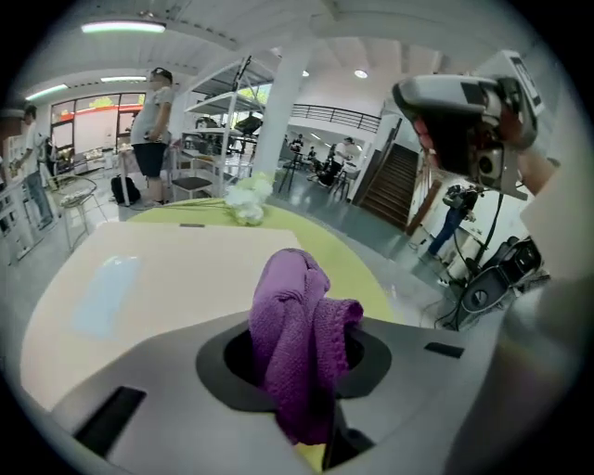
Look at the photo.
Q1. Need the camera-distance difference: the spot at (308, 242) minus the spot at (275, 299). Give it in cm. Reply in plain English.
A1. The front-to-back separation from the spot at (275, 299) back to the spot at (308, 242) is 26.6 centimetres.

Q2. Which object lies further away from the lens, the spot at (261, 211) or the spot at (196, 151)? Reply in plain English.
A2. Between the spot at (261, 211) and the spot at (196, 151), the more distant from the lens is the spot at (196, 151).

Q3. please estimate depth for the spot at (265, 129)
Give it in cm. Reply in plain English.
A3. Relative to the camera, the spot at (265, 129) sits at a depth of 143.2 centimetres.

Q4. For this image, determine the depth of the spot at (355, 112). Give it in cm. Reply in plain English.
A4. The spot at (355, 112) is at a depth of 506.0 centimetres.

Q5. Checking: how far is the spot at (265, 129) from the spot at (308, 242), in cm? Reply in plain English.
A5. Between the spot at (265, 129) and the spot at (308, 242), the distance is 176.3 centimetres.

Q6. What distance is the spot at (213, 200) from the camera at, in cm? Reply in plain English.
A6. The spot at (213, 200) is at a depth of 38.2 centimetres.

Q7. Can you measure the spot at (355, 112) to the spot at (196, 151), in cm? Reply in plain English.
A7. The distance from the spot at (355, 112) to the spot at (196, 151) is 719.4 centimetres.

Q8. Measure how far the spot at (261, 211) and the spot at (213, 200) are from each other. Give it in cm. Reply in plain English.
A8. The straight-line distance between the spot at (261, 211) and the spot at (213, 200) is 19.0 centimetres.

